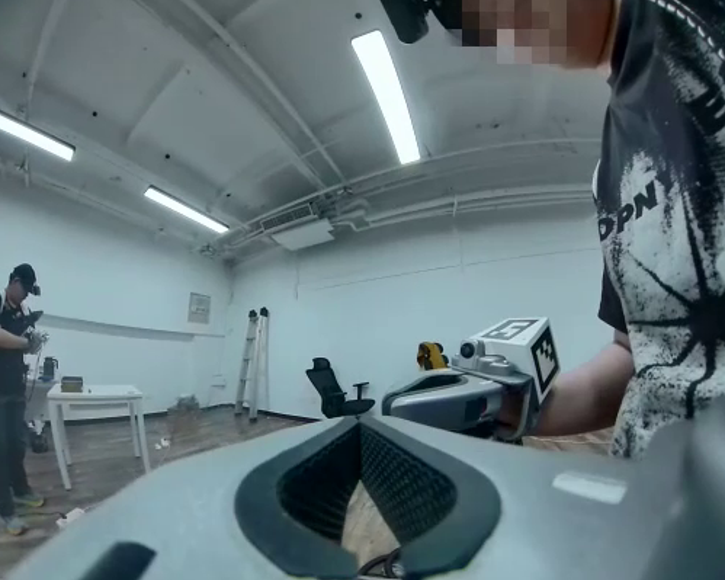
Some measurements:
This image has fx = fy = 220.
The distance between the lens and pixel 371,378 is 300 cm.
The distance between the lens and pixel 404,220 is 318 cm.
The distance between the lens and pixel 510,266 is 260 cm.
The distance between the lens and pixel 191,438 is 221 cm.
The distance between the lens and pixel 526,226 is 258 cm.
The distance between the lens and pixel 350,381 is 310 cm.
